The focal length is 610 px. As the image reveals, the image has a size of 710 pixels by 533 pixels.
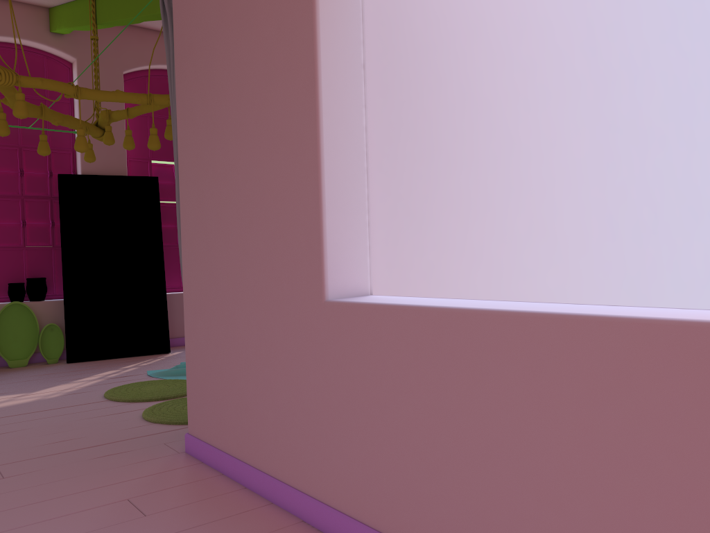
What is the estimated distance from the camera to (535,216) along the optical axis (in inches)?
133

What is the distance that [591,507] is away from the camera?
1528mm

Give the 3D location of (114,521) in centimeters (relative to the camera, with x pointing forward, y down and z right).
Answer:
(262, 105, -103)

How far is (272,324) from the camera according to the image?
108 inches

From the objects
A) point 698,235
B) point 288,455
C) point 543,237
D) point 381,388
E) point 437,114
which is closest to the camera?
point 381,388

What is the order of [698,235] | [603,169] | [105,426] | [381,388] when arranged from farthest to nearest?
[698,235] → [105,426] → [603,169] → [381,388]

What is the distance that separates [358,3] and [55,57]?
6293 mm

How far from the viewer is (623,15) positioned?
3.94 m

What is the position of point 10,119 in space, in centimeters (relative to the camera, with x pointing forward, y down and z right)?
(715, -180, -401)

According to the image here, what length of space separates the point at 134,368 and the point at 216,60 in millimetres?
4325

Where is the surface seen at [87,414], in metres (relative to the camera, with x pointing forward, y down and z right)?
(4.53, 1.04, -1.98)

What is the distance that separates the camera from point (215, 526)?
8.32 feet

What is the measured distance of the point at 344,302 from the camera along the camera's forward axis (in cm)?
231

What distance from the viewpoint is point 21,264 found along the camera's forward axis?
7222 mm

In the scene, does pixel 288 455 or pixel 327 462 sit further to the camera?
pixel 288 455

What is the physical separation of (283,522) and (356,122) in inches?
66.0

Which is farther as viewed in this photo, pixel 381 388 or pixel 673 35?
pixel 673 35

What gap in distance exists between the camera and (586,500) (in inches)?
60.6

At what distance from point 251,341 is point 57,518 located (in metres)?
1.12

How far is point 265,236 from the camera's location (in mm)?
2757

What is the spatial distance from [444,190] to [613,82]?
1722mm

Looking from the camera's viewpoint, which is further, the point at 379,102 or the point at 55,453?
the point at 55,453

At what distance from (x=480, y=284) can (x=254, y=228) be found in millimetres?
1149
